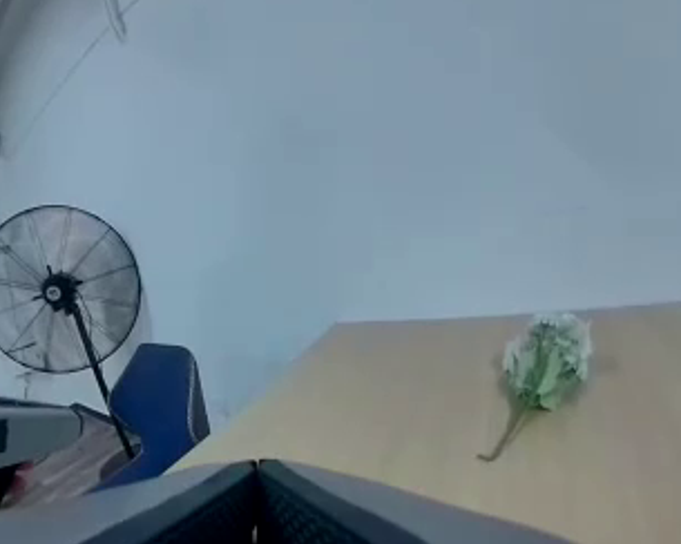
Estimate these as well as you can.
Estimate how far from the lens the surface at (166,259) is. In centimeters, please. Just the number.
125
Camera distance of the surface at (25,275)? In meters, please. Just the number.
1.10
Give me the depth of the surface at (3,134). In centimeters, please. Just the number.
166
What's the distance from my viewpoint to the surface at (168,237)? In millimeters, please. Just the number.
1221
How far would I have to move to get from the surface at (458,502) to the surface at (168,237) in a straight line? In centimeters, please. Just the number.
127
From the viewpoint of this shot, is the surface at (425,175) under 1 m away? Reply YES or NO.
YES
